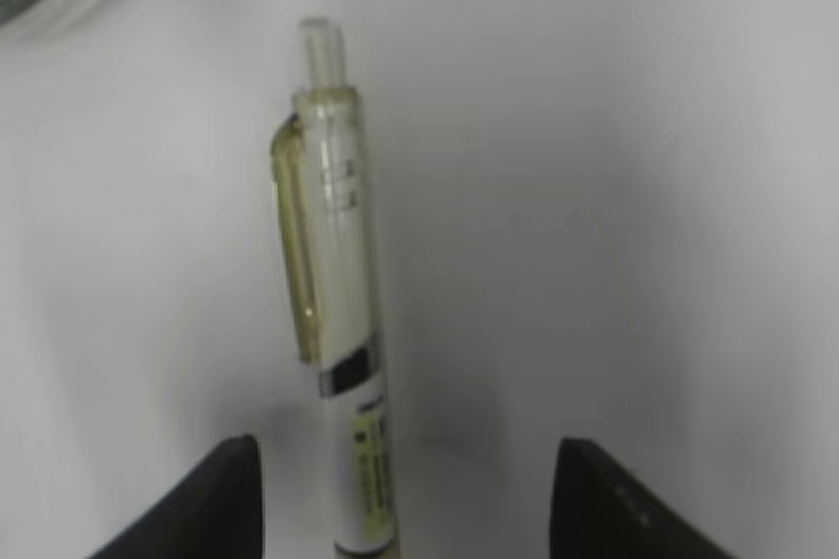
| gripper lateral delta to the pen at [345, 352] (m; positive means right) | -0.010 |
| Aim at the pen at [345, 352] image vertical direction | up |
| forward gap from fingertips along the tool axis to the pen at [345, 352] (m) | 0.015 |
